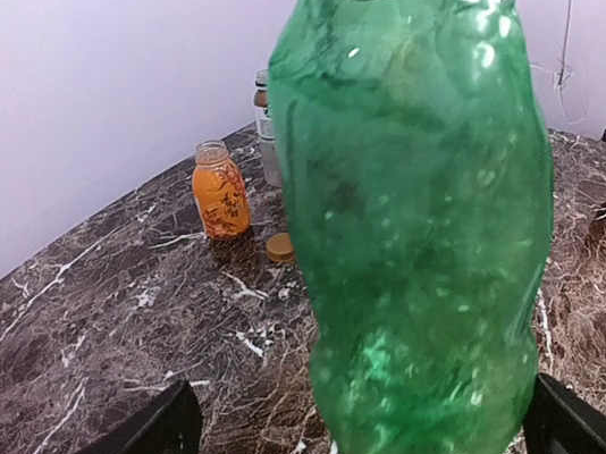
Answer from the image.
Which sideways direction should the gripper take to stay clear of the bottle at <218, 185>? right
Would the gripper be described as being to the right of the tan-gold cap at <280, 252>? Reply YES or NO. YES
